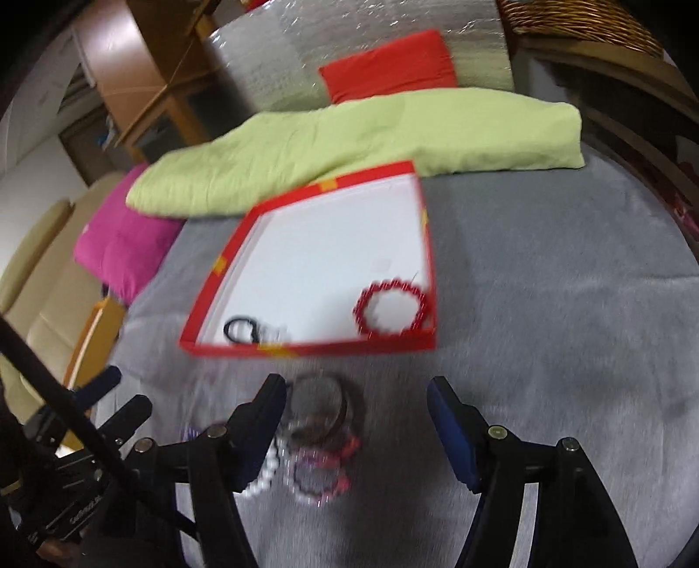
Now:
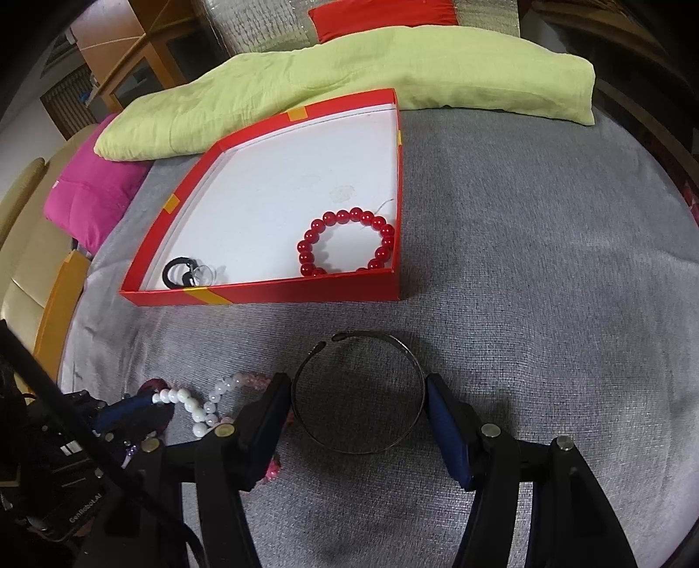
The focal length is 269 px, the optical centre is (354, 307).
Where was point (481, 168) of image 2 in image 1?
[490, 233]
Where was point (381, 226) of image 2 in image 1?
[418, 293]
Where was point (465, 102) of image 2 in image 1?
[471, 167]
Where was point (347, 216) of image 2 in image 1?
[389, 285]
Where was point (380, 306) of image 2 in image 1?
[422, 356]
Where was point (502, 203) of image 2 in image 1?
[508, 263]
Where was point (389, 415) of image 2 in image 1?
[435, 434]
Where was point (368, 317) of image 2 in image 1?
[413, 364]
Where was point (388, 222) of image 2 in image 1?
[422, 289]
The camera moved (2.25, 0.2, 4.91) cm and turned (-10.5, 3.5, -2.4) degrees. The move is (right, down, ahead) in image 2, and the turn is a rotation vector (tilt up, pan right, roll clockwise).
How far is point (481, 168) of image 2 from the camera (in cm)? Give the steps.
In image 1: (490, 233)
Lens distortion: too large to triangulate
Estimated depth ~ 18.4 cm
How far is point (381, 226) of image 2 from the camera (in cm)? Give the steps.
In image 1: (418, 293)
Lens distortion: small
Without the rotation = (418, 293) rotated by (10.5, -3.5, 2.4) degrees = (404, 245)
Shift in x = 404 - 381 = 23 px
Pixels from centre = 404 - 354 = 50 px
Depth = (focal length * move right - pixels from centre * move ahead) / shift = (269 * 2.25 - 50 * 4.91) / 23 = (605.25 - 245.5) / 23 = 359.75 / 23 = 15.6 cm
